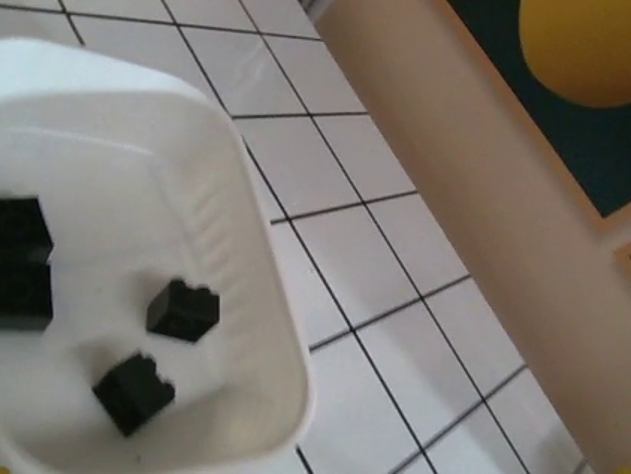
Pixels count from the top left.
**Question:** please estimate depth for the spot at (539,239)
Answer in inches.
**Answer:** 23.8

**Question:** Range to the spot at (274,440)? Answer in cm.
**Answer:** 28.3

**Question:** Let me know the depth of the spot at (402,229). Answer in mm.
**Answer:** 555

